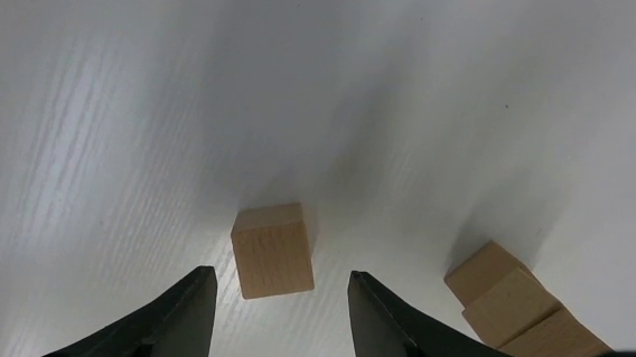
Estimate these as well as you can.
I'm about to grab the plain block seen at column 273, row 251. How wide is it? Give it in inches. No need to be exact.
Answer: About 1 in.
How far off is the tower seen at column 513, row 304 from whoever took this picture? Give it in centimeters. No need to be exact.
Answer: Roughly 17 cm.
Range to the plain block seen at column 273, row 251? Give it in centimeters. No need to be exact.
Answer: Looks like 17 cm.
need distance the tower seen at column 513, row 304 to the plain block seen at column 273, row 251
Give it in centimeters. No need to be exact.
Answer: Estimated: 9 cm.
